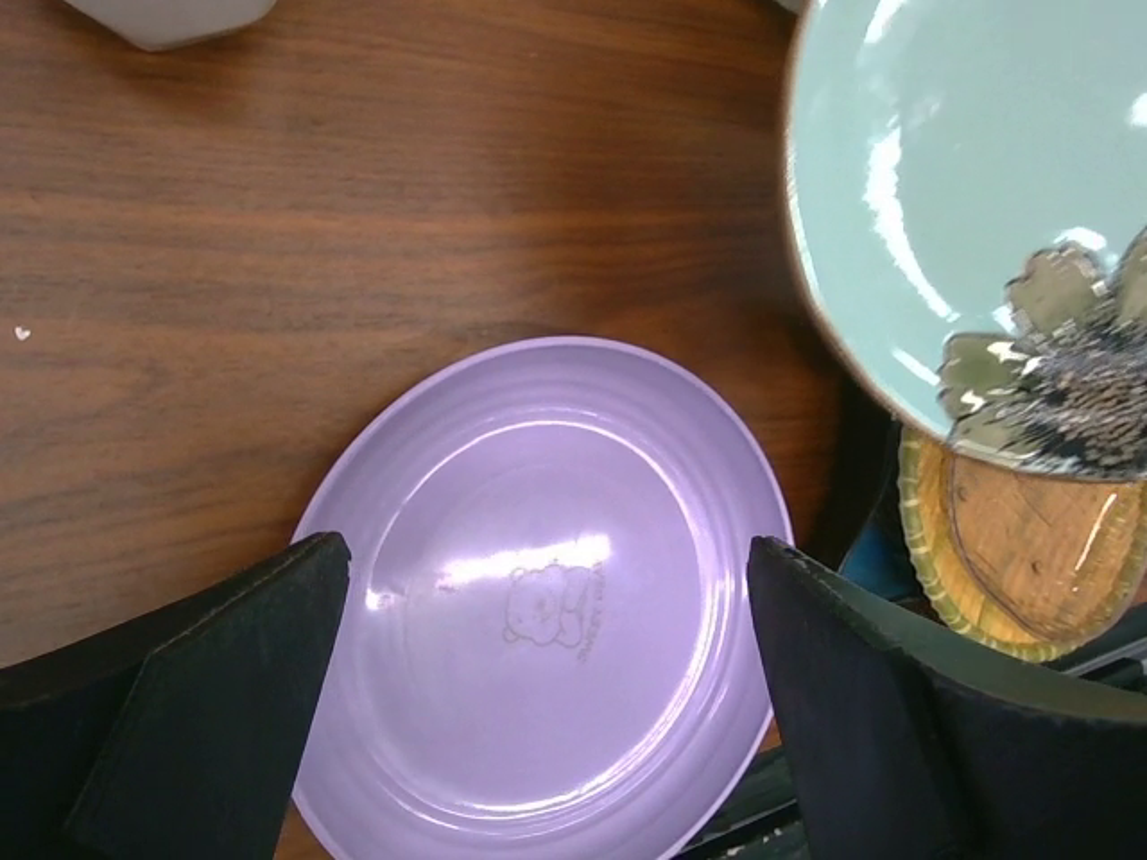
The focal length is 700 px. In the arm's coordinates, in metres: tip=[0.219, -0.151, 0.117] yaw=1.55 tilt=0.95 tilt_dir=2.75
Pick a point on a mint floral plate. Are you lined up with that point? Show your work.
Mint floral plate: at (965, 138)
Spot straight below the gripper: (430, 513)
Error right in the picture ≈ 0.121 m
Error up in the picture ≈ 0.108 m
Picture right, in the arm's axes = (cos(yaw), sin(yaw)) = (cos(1.55), sin(1.55)) = (0.021, 1.000)
Picture up, in the arm's axes = (-sin(yaw), cos(yaw)) = (-1.000, 0.021)
Move = error right · picture right + error up · picture up = 0.121 · (0.021, 1.000) + 0.108 · (-1.000, 0.021) = (-0.105, 0.123) m
Target = tip + move = (0.219, -0.151) + (-0.105, 0.123) = (0.114, -0.028) m
Length of the move = √((-0.105)² + 0.123²) = 0.162 m
Lined up (within 0.02 m)? 0.162 ≥ 0.02, so no
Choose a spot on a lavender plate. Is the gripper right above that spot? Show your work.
Lavender plate: at (547, 690)
Spot straight below the gripper: (430, 513)
Error right in the picture ≈ 0.045 m
Error up in the picture ≈ -0.068 m
Picture right, in the arm's axes = (cos(yaw), sin(yaw)) = (cos(1.55), sin(1.55)) = (0.021, 1.000)
Picture up, in the arm's axes = (-sin(yaw), cos(yaw)) = (-1.000, 0.021)
Move = error right · picture right + error up · picture up = 0.045 · (0.021, 1.000) + (-0.068) · (-1.000, 0.021) = (0.069, 0.044) m
Target = tip + move = (0.219, -0.151) + (0.069, 0.044) = (0.288, -0.107) m
Length of the move = √(0.069² + 0.044²) = 0.082 m
Lined up (within 0.02 m)? 0.082 ≥ 0.02, so no
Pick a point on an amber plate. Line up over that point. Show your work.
Amber plate: at (1029, 559)
Spot straight below the gripper: (430, 513)
Error right in the picture ≈ 0.282 m
Error up in the picture ≈ -0.032 m
Picture right, in the arm's axes = (cos(yaw), sin(yaw)) = (cos(1.55), sin(1.55)) = (0.021, 1.000)
Picture up, in the arm's axes = (-sin(yaw), cos(yaw)) = (-1.000, 0.021)
Move = error right · picture right + error up · picture up = 0.282 · (0.021, 1.000) + (-0.032) · (-1.000, 0.021) = (0.038, 0.281) m
Target = tip + move = (0.219, -0.151) + (0.038, 0.281) = (0.257, 0.130) m
Length of the move = √(0.038² + 0.281²) = 0.284 m
Lined up before the move (within 0.02 m)? 0.284 ≥ 0.02, so no
